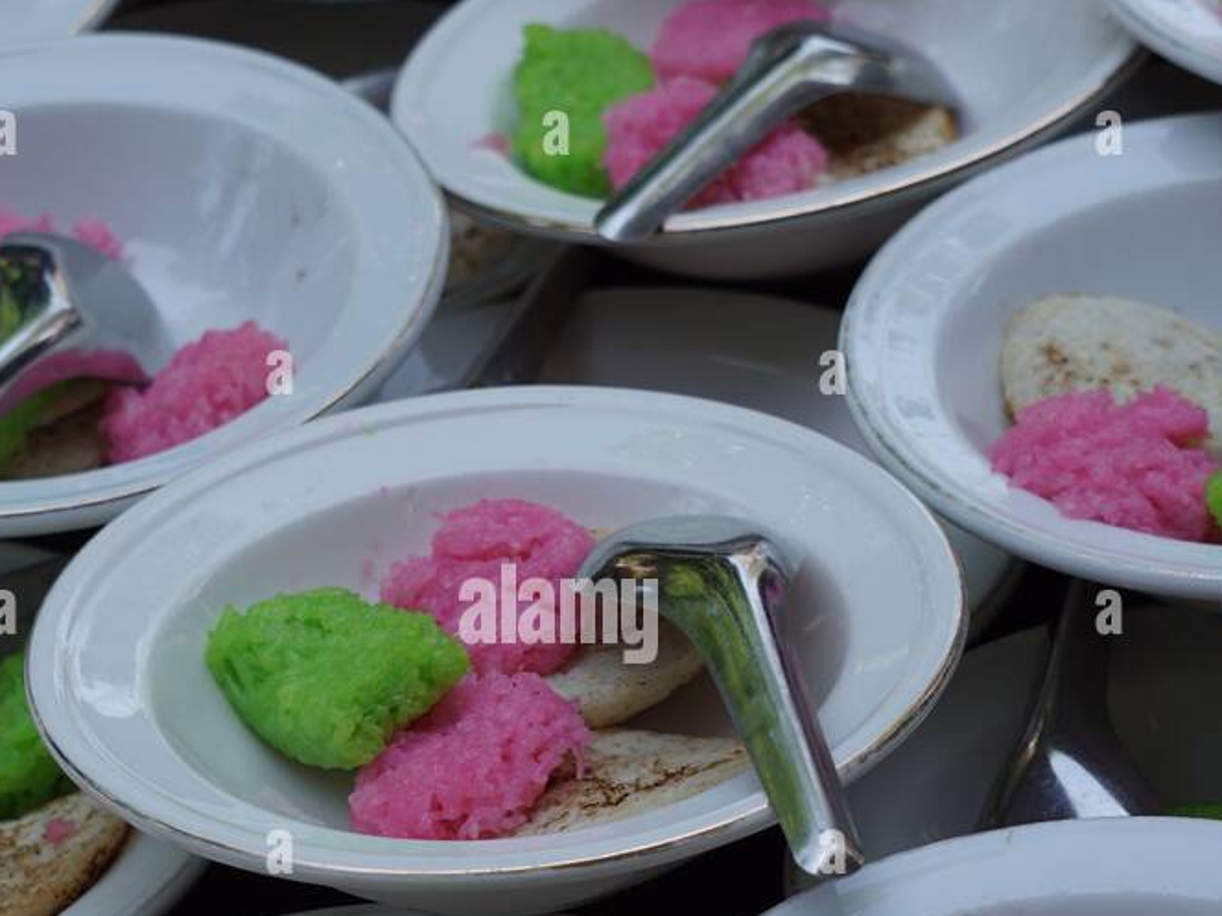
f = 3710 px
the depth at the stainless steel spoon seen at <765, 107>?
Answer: ~79.1 cm
